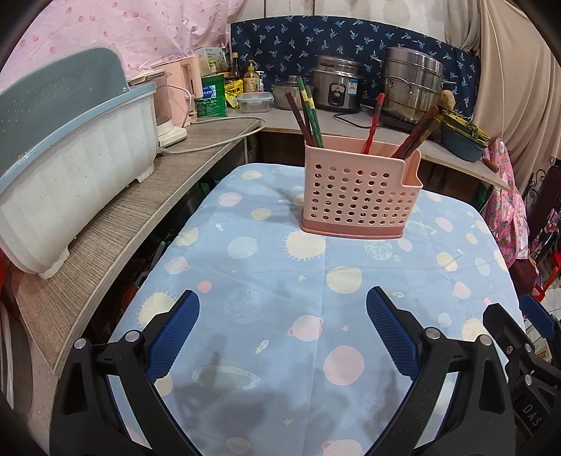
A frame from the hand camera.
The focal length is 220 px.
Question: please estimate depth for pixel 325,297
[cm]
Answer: 26.5 cm

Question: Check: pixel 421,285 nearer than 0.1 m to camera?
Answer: nope

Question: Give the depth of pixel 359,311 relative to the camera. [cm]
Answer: 24.7 cm

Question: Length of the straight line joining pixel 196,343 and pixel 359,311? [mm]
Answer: 205 mm

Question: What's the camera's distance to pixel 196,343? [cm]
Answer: 21.6 cm

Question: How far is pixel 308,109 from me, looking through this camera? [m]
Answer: 0.278 m

